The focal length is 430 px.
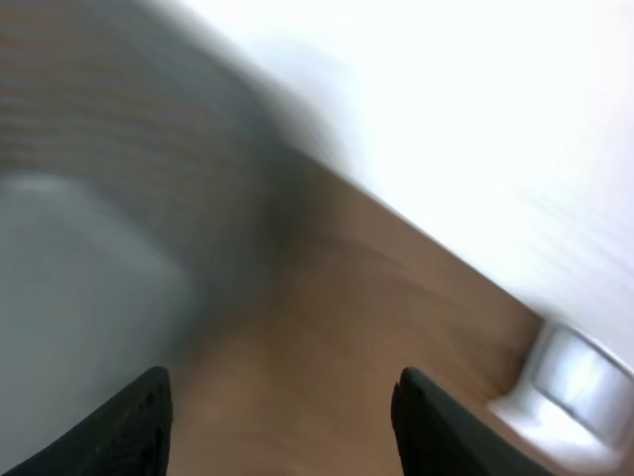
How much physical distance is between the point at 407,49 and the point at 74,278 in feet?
1.26

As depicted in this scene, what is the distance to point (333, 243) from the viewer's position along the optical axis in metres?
0.54

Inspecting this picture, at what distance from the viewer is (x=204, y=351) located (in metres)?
0.44

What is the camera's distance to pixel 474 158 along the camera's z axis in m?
0.47

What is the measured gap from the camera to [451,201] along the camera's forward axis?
0.53m

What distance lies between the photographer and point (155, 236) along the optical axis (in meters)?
0.47

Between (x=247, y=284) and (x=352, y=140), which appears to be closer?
(x=247, y=284)

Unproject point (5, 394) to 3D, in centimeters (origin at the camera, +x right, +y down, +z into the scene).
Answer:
(-26.0, 13.1, 33.5)

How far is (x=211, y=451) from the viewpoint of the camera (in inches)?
15.83

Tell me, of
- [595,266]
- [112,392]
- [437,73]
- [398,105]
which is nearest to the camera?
[112,392]

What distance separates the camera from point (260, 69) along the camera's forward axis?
50.7 cm

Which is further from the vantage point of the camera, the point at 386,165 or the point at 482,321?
the point at 482,321

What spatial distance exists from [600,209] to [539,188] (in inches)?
2.30

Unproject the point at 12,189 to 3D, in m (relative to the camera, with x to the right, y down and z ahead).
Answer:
(-0.298, -0.047, 0.393)

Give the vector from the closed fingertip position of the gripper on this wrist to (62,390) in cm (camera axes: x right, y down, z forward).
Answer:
(-21.1, 9.9, 25.7)

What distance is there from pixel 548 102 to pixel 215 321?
1.244ft

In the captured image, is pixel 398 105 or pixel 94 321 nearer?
pixel 94 321

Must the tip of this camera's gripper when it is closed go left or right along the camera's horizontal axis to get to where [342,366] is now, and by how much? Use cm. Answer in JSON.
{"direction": "right", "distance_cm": 3.7}

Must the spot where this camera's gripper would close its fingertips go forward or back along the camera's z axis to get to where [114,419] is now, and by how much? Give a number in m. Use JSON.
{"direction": "back", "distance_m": 0.029}

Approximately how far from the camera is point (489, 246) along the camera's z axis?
557mm

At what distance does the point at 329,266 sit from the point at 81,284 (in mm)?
277

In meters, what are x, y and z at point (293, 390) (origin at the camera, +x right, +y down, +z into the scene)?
(-0.025, 0.162, 0.453)

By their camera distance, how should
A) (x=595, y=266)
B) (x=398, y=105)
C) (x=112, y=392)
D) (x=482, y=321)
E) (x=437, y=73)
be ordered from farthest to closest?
(x=482, y=321), (x=595, y=266), (x=398, y=105), (x=437, y=73), (x=112, y=392)

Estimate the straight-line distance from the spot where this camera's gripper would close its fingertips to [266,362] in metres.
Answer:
0.38

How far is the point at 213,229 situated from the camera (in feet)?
1.62

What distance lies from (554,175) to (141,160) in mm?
445

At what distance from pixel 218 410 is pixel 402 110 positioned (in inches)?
14.24
